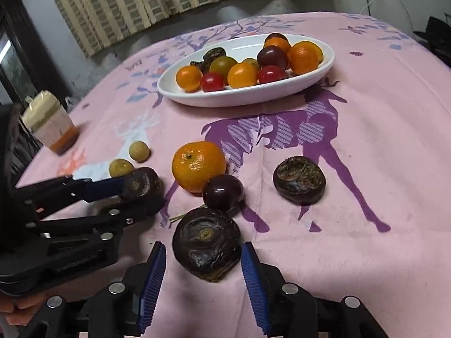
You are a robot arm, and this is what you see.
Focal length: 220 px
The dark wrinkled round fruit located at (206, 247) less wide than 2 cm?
no
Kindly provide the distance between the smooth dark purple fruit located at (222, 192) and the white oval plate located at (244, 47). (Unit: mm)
about 330 mm
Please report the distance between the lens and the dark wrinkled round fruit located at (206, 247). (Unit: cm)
about 11.8 cm
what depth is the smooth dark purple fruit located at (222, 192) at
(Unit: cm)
about 13.9 cm
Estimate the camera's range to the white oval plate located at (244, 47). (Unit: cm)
about 32.6 cm
